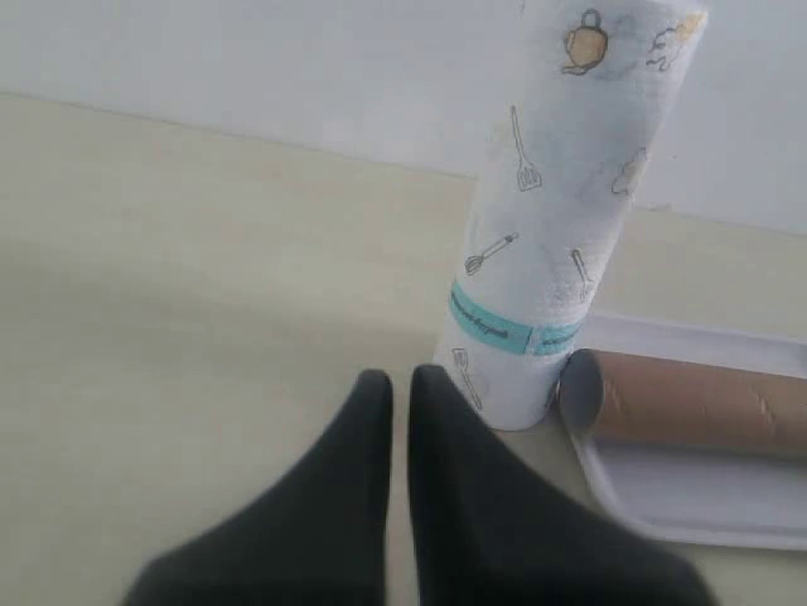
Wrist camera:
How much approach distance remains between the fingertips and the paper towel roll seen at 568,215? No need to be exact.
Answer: ~19 cm
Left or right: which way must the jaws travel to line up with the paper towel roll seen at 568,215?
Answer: right
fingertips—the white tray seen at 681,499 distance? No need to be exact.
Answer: ~30 cm
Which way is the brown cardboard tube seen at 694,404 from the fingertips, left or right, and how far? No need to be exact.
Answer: right by 16 cm
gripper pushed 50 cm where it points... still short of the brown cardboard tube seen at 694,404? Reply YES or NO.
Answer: NO
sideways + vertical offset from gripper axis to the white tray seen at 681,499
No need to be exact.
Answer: right by 16 cm / down by 17 cm
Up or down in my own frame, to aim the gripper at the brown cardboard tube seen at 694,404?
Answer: down
